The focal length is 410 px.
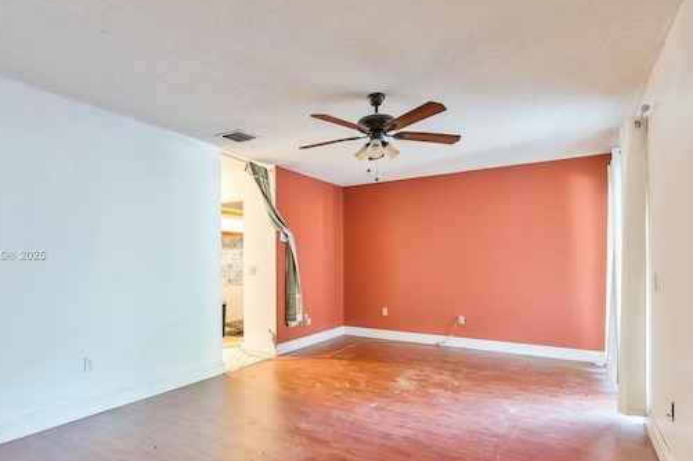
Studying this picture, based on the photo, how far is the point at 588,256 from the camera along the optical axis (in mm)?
5266

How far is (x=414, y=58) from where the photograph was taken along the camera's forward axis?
2716 millimetres

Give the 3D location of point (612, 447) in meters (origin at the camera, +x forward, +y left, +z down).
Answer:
(2.82, -1.76, 1.46)

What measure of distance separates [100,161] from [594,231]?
5456 millimetres

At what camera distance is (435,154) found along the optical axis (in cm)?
502

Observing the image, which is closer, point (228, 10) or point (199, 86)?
point (228, 10)

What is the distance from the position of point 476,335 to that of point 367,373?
2.03 meters

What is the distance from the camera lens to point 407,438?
2866 mm

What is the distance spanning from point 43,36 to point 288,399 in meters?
3.20

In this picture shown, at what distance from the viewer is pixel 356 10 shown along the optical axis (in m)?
2.18

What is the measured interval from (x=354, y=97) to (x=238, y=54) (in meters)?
1.02

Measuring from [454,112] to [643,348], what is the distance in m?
2.35

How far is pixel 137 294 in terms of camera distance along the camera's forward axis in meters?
3.64

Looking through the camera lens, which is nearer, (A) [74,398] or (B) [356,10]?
(B) [356,10]

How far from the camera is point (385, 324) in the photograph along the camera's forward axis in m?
6.46

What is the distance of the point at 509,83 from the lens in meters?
3.16

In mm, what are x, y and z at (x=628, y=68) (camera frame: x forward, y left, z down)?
(2991, -1866, -1067)

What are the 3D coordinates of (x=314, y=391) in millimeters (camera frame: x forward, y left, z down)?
(3847, 314, 1552)

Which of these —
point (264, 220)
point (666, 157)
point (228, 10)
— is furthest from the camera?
point (264, 220)

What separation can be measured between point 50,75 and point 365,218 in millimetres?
4718

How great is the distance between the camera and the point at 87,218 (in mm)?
3278

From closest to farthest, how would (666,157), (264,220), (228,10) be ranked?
(228,10) < (666,157) < (264,220)

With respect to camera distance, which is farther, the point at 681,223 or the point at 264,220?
the point at 264,220
